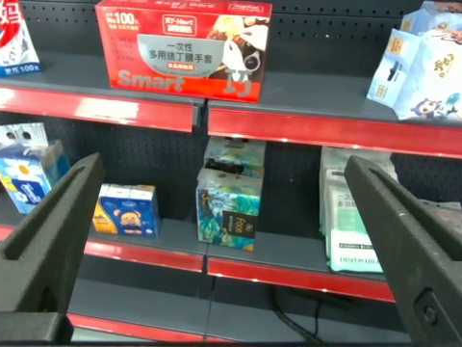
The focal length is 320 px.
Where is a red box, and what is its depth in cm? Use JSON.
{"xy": [183, 48], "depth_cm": 44.1}
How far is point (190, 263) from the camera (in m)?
0.74
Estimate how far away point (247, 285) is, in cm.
104.9
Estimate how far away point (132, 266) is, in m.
1.09
